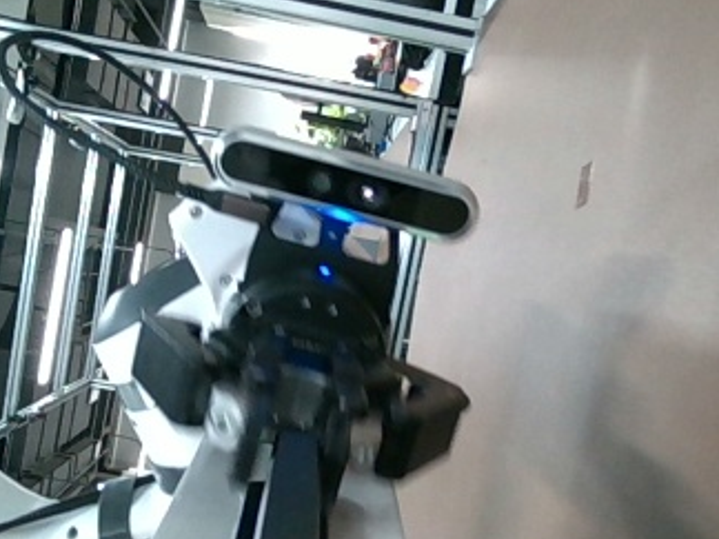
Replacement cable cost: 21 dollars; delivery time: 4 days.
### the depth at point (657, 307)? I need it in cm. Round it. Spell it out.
forty-two centimetres

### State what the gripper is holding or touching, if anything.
Nothing that can be seen.

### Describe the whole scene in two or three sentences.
A white and black robot arm with a dark gripper and a silver-edged camera bar fills the middle of the view, with small blue lights glowing on it. A plain beige surface takes up the right side. On the left are metal frame bars, a black cable and bright strip lights in an indoor space.

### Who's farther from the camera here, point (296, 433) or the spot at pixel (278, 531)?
point (296, 433)

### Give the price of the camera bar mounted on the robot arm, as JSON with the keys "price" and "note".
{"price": null, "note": "The price can't be told from the photo."}

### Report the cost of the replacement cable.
21 dollars

